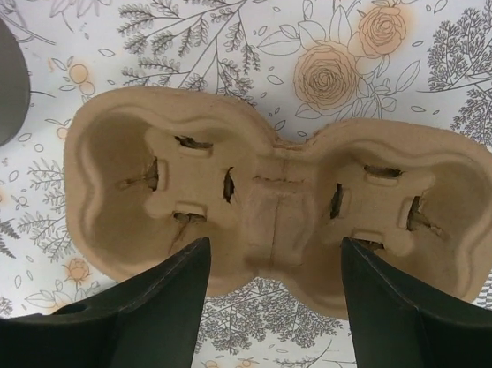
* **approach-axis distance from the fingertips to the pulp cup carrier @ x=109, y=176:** 4.1 cm
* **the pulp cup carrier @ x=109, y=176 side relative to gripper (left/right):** left
